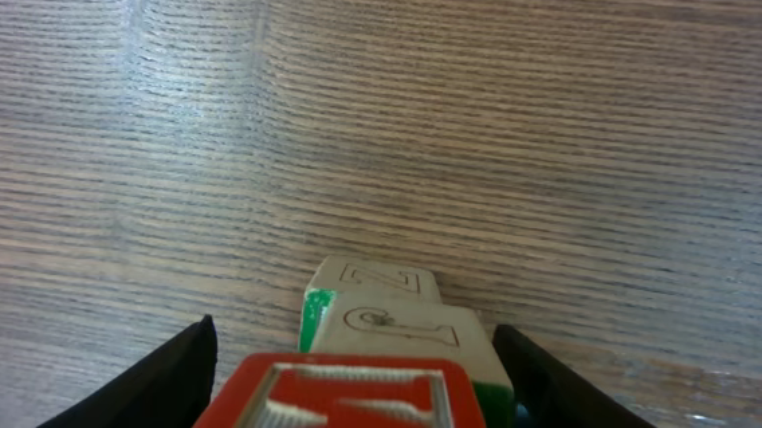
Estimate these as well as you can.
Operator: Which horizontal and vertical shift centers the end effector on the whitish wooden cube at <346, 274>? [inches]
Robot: 0.1 inches to the left, then 0.2 inches up.
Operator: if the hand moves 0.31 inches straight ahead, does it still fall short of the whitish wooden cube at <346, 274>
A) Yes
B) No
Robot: A) Yes
